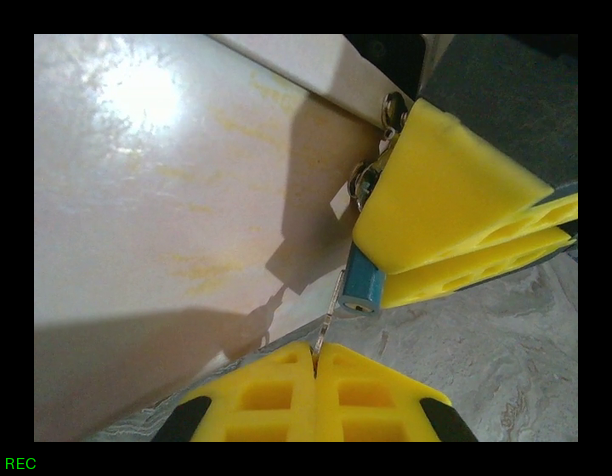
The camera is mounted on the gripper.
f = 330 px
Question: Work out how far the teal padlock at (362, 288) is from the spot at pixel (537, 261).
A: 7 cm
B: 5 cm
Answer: A

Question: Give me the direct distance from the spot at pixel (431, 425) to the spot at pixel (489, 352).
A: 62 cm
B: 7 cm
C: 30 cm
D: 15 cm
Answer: C

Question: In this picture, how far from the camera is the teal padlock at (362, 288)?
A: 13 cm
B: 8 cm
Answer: B

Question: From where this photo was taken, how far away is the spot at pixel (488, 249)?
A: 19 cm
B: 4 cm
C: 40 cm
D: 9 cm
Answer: D

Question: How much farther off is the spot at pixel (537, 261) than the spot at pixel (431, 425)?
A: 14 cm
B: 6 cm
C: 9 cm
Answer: B

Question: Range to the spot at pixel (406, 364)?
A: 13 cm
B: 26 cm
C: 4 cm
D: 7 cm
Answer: B

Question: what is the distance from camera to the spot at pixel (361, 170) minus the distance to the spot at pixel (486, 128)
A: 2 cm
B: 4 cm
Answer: A

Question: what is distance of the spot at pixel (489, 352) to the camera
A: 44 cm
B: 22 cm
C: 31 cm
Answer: C

